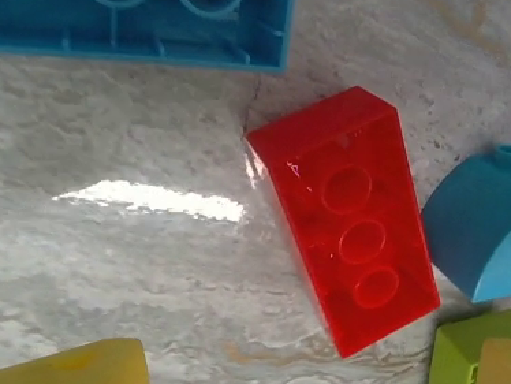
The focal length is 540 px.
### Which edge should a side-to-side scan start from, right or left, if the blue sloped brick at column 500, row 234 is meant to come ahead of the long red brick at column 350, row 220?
right

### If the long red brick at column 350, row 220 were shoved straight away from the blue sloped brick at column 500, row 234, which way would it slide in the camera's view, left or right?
left

